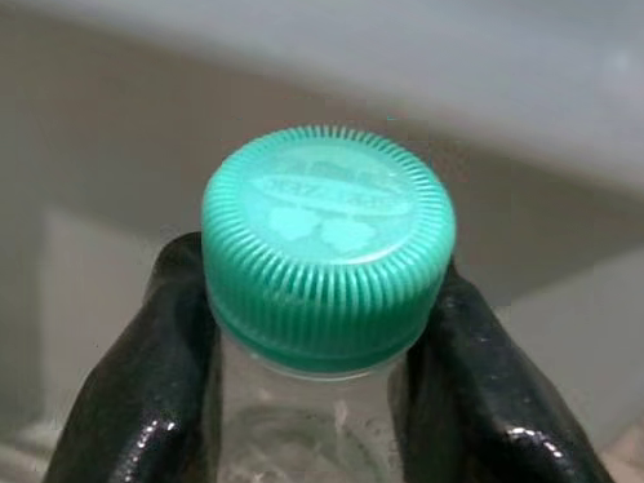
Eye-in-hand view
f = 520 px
Looking through the camera, the green ribbed cap is about 6.5 cm away.
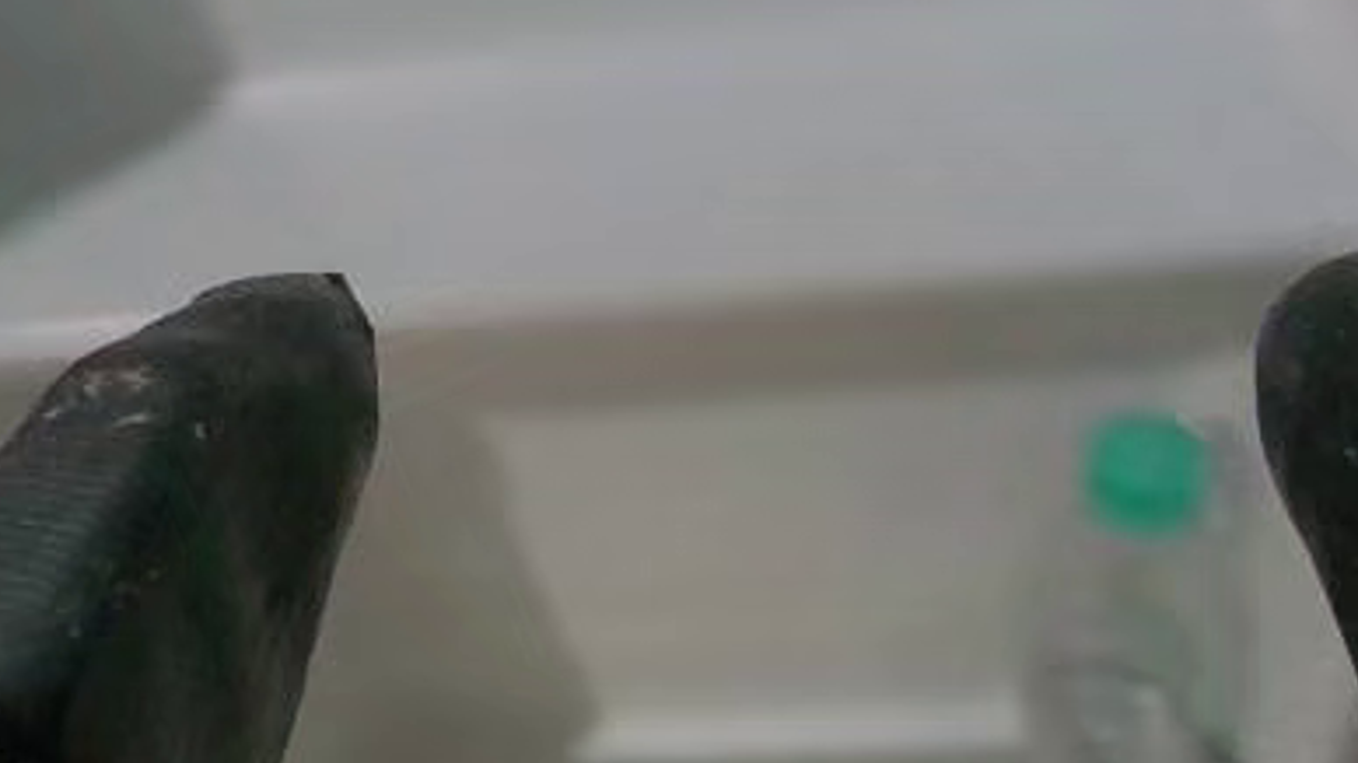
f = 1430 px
Looking through the camera, the green screw cap is about 32.8 cm away.
